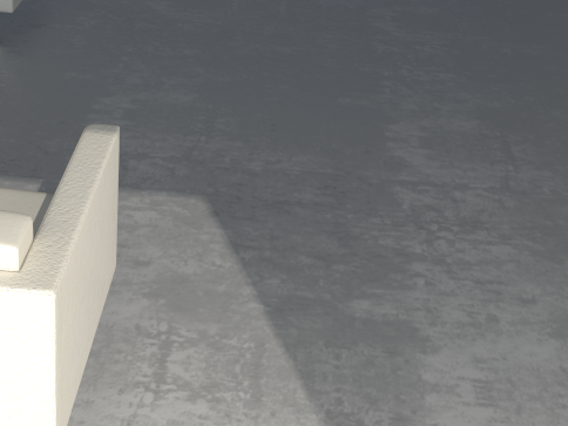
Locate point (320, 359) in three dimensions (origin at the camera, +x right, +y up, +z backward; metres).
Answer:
(0.10, -0.40, -2.89)

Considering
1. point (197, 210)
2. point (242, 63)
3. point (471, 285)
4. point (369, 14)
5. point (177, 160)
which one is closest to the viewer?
point (471, 285)

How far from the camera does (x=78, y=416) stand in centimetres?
258

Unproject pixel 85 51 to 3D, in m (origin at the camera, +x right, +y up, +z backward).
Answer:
(-0.92, 0.75, -4.75)

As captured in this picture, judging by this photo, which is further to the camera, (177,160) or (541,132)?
(541,132)

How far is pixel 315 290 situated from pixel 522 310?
2.08ft

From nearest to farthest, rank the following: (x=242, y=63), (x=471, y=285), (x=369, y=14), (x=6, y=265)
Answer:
(x=6, y=265) → (x=471, y=285) → (x=242, y=63) → (x=369, y=14)

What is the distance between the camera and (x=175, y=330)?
293cm

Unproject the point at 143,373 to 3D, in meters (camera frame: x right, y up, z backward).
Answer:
(-0.37, -0.43, -2.75)

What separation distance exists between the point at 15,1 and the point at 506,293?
8.72ft

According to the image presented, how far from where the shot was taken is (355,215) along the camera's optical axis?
363 cm

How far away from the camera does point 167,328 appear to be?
2.94 meters

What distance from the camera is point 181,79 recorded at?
4561 mm

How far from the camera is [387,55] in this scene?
5066 mm

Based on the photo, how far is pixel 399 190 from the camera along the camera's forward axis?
3.83 m

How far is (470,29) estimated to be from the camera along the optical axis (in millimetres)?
5527

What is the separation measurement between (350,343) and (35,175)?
4.48ft

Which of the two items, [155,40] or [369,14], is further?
[369,14]

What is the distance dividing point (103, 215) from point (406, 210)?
56.5 inches

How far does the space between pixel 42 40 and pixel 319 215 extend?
192cm

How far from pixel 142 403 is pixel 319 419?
1.49 ft

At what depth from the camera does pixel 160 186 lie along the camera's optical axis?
368 centimetres

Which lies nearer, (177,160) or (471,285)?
(471,285)
